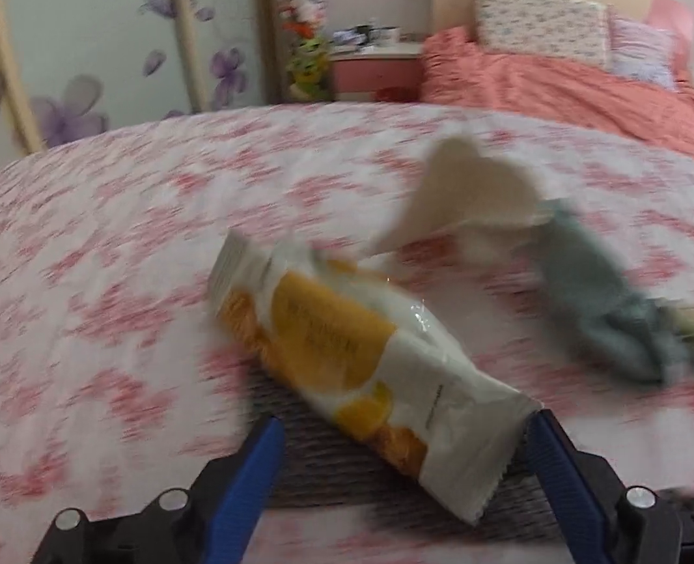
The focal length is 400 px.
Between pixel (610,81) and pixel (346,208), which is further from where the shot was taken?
pixel (610,81)
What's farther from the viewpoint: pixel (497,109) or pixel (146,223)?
pixel (497,109)
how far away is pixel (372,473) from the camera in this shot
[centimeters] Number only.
12.9
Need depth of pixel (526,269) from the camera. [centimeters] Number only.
19.2
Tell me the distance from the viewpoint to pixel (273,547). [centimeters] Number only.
11.3
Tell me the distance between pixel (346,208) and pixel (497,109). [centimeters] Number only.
97.9
